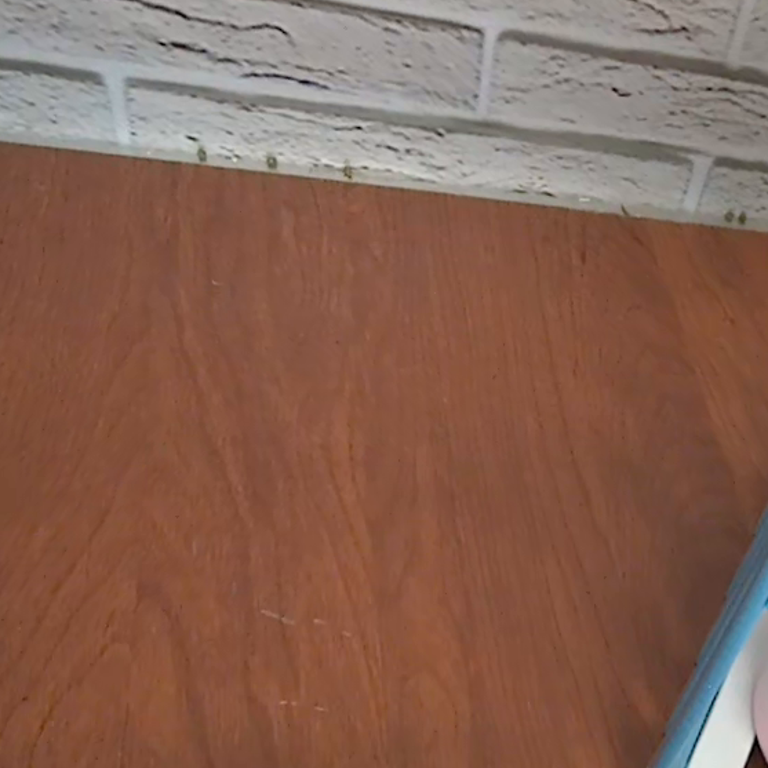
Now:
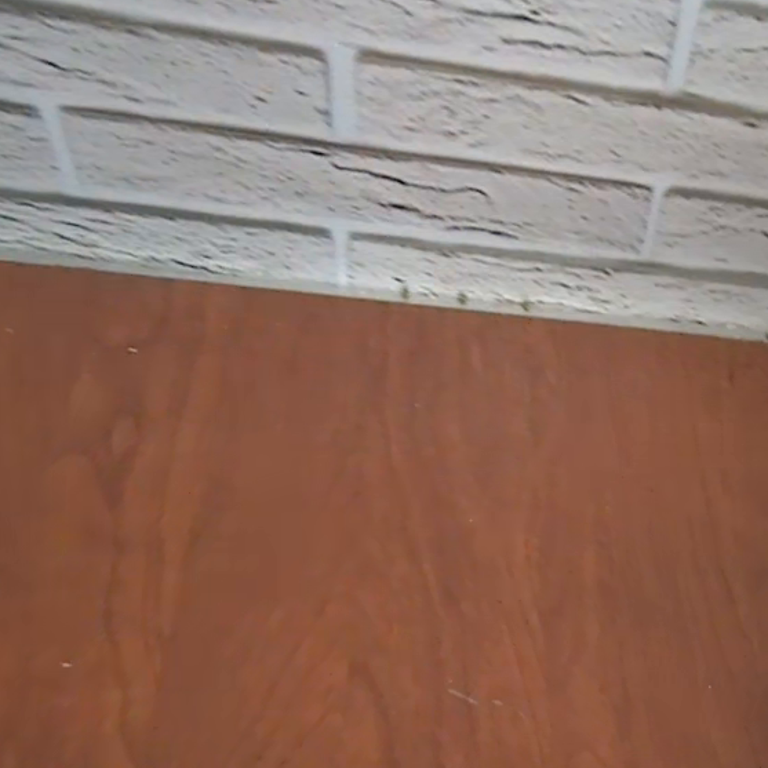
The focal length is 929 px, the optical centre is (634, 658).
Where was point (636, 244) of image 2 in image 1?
[469, 99]
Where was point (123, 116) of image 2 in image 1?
out of view
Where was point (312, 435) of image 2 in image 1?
[85, 318]
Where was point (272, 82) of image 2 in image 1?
out of view
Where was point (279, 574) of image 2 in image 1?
[46, 482]
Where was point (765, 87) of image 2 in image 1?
out of view
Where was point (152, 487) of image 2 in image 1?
out of view
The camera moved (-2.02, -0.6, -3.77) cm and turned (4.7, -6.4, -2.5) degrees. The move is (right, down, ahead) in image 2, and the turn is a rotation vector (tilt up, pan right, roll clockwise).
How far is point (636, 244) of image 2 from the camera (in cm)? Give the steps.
In image 1: (469, 99)
Lens distortion: small, but non-square pixels can throw off triangulation
Estimated depth ≈ 57.1 cm
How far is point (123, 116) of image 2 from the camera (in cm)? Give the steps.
In image 1: out of view, so can't triangulate
Estimated depth ≈ 49.6 cm
